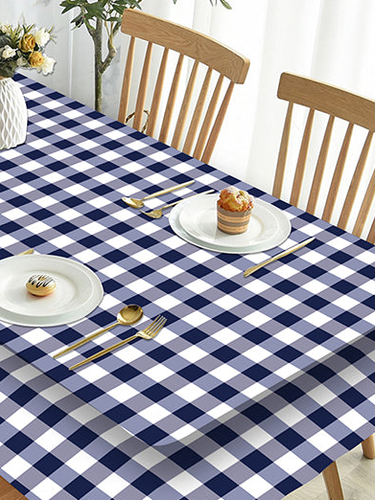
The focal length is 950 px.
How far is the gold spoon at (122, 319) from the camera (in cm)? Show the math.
Edge pixels: (51, 355), (142, 309)
True size across the line of sight ≈ 18.9 cm
Size in pixels = √((142 − 51)² + (355 − 309)²) = 102 px
Depth = focal length × true size / size in pixels = 950 × 18.9 / 102 = 176.0 cm
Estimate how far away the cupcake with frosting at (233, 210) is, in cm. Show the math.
Edge pixels: (234, 186), (234, 235)
True size across the line of sight ≈ 10.2 cm
Size in pixels = 235 − 186 = 49 px
Depth = focal length × true size / size in pixels = 950 × 10.2 / 49 = 197.8 cm
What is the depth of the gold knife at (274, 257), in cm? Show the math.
Edge pixels: (243, 275), (314, 237)
True size across the line of sight ≈ 16.5 cm
Size in pixels = √((314 − 243)² + (275 − 237)²) = 81 px
Depth = focal length × true size / size in pixels = 950 × 16.5 / 81 = 193.5 cm
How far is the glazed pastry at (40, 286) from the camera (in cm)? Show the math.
Edge pixels: (25, 286), (56, 286)
True size across the line of sight ≈ 5.8 cm
Size in pixels = 56 − 25 = 31 px
Depth = focal length × true size / size in pixels = 950 × 5.8 / 31 = 177.7 cm
